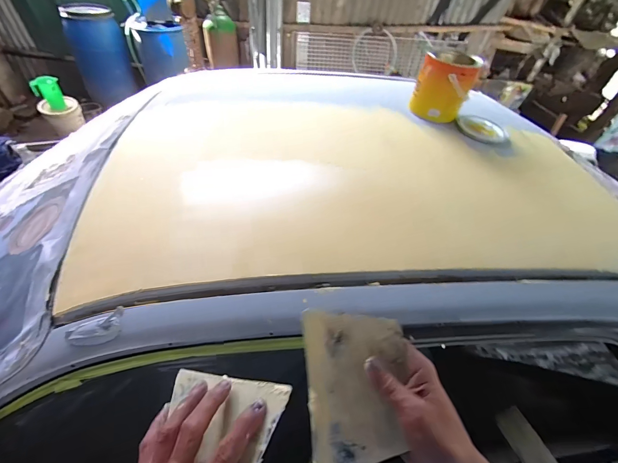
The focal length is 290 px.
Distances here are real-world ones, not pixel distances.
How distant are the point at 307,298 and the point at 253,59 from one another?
247.7 centimetres

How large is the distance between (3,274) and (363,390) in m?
0.71

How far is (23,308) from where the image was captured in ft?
1.60

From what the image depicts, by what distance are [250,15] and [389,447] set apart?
9.074ft

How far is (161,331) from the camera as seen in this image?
446 millimetres

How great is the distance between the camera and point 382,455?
0.856 ft

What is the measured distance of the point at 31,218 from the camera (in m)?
0.66

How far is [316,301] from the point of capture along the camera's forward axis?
0.47 meters

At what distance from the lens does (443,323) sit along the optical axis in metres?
0.48

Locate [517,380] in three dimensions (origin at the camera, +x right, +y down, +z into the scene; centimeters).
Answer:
(82.9, 59.4, 114.0)

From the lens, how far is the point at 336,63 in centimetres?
248.4

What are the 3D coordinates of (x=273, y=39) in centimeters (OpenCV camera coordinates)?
(-28.6, -154.4, 230.5)

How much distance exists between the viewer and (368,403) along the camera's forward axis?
27.1 centimetres

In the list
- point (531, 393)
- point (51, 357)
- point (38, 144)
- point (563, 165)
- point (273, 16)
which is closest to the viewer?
point (51, 357)

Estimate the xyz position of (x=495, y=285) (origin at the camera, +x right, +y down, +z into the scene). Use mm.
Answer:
(340, 99, 523)

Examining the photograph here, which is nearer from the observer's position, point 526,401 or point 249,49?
point 526,401

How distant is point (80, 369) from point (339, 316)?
0.43m

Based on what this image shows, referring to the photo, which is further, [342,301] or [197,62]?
[197,62]

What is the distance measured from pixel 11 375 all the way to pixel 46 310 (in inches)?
3.82

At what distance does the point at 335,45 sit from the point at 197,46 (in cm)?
113.4

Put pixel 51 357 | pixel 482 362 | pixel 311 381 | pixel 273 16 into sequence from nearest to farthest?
pixel 311 381
pixel 51 357
pixel 482 362
pixel 273 16

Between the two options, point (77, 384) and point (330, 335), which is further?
point (77, 384)

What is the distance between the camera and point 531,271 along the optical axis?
0.54m
